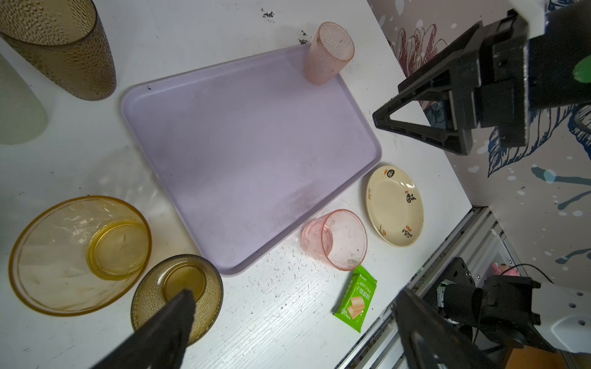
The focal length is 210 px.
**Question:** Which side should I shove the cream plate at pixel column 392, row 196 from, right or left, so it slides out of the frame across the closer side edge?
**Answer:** left

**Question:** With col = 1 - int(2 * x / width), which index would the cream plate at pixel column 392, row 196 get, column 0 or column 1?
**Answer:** column 0

